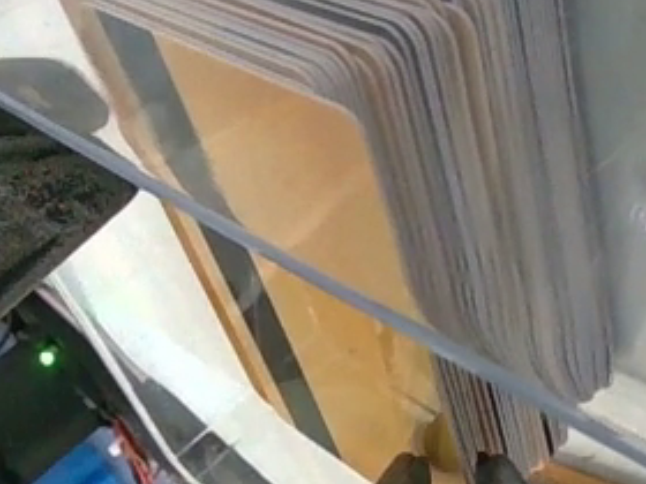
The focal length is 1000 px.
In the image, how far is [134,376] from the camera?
1.657 feet

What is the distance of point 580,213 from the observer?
0.463 feet

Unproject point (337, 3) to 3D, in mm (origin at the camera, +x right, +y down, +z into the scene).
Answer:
(2, -26, 114)

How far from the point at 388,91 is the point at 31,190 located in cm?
5.6

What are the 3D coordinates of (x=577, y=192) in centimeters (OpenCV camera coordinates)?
(3.6, -0.7, 14.0)

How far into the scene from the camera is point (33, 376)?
52.2 cm

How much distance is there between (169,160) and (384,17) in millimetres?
30

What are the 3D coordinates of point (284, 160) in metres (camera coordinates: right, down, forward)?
(-0.004, -0.009, 0.112)

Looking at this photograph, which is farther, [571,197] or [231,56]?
[571,197]

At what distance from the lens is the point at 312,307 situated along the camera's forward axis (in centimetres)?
13.9

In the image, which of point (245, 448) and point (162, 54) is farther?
point (245, 448)

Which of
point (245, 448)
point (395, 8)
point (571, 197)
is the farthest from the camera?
point (245, 448)

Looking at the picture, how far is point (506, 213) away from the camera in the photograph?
0.411 feet

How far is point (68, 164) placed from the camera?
140 millimetres

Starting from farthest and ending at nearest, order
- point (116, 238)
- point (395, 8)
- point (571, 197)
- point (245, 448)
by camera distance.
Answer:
point (245, 448) > point (116, 238) > point (571, 197) > point (395, 8)

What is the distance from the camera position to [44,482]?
2.536 ft

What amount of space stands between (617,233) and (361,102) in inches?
2.32

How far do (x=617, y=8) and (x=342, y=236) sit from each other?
45mm

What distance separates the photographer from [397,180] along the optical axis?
0.363 ft

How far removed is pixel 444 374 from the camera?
13.0cm

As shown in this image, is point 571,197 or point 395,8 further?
point 571,197

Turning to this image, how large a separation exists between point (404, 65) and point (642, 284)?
0.06m
